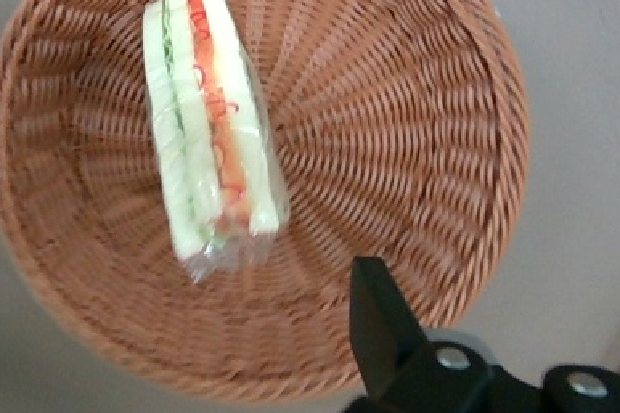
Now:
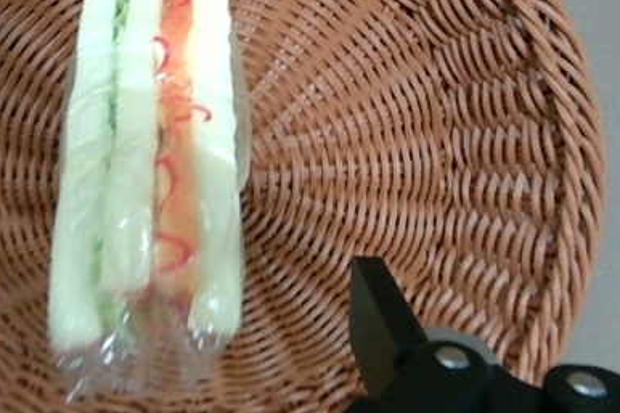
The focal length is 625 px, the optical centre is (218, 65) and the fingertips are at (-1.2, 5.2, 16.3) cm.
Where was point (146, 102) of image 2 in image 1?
[198, 109]
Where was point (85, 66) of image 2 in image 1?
[156, 95]
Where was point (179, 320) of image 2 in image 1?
[243, 229]
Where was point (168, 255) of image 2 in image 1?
[230, 195]
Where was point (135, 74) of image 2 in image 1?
[187, 93]
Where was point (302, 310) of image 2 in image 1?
[346, 215]
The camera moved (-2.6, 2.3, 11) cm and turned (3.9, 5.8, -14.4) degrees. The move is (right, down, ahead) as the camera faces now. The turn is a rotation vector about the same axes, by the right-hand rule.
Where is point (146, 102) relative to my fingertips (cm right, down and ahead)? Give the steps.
In image 1: (198, 109)
Lens distortion: small
Without the rotation = (198, 109) rotated by (-3.9, -5.8, 14.4) degrees = (119, 138)
Parallax in y = 138 - 102 = 36 px
Pixels from centre = 138 - 65 = 73 px
Depth = (focal length * move down - pixels from centre * move ahead) / parallax = (625 * 2.3 - 73 * 11) / 36 = (1437.5 - 803) / 36 = 634.5 / 36 = 17.6 cm
Right of the camera = (x - centre x) * depth / focal length = (146 - 218) * 17.6 / 625 = -2.0 cm
Down from the camera = (y - centre y) * depth / focal length = (102 - 65) * 17.6 / 625 = 1.0 cm
Offset = (right, down, depth) - fingertips = (-2.0, 1.0, 17.6) - (-1.2, 5.2, 16.3) = (-0.8, -4.2, 1.3) cm
Between the fingers? no
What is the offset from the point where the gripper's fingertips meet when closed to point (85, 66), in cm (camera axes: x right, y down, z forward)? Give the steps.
In image 1: (156, 95)
Lens distortion: small
Without the rotation = (156, 95) rotated by (-3.9, -5.8, 14.4) degrees = (80, 113)
Parallax in y = 113 - 66 = 47 px
Pixels from centre = 113 - 65 = 48 px
Depth = (focal length * move down - pixels from centre * move ahead) / parallax = (625 * 2.3 - 48 * 11) / 47 = (1437.5 - 528) / 47 = 909.5 / 47 = 19.4 cm
Right of the camera = (x - centre x) * depth / focal length = (85 - 218) * 19.4 / 625 = -4.1 cm
Down from the camera = (y - centre y) * depth / focal length = (66 - 65) * 19.4 / 625 = 0.0 cm
Offset = (right, down, depth) - fingertips = (-4.1, 0.0, 19.4) - (-1.2, 5.2, 16.3) = (-2.9, -5.2, 3.1) cm
Between the fingers? no
